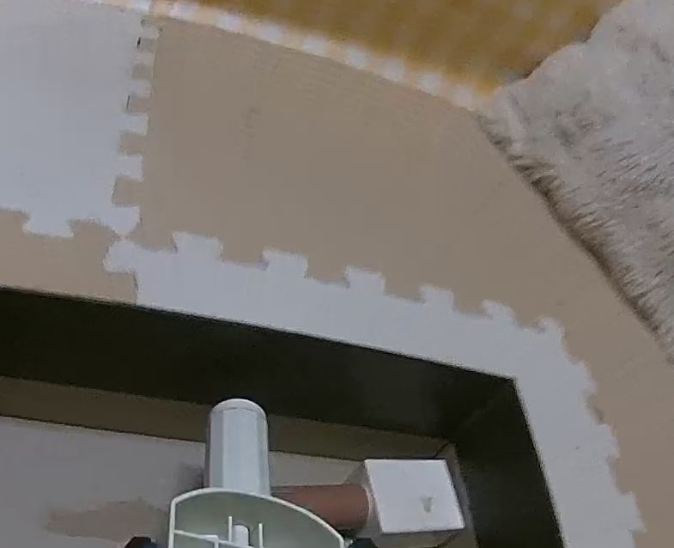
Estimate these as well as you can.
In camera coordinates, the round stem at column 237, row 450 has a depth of 16.9 cm.
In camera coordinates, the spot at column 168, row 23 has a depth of 49.7 cm.
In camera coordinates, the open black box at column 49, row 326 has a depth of 18.0 cm.
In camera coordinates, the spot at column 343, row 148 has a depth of 44.9 cm.
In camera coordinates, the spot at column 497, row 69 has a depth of 58.6 cm.
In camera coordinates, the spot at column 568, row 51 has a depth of 54.5 cm.
